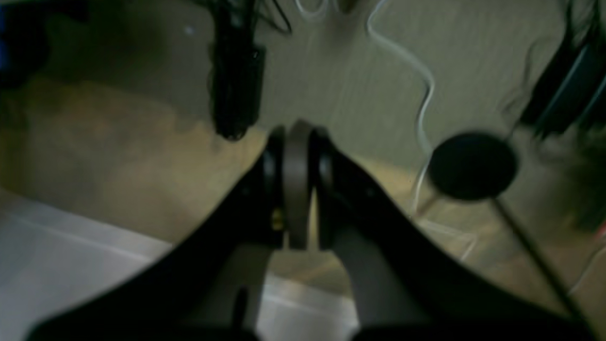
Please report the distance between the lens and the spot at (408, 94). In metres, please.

About 0.373 metres from the camera.

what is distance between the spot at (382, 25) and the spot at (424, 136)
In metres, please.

About 0.156 metres, straight-line.

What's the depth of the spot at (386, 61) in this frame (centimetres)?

Close to 35.9 centimetres.

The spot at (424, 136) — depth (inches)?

15.6 inches from the camera.

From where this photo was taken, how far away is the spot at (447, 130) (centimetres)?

It's roughly 38.8 centimetres from the lens.

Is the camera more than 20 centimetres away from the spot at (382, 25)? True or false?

true

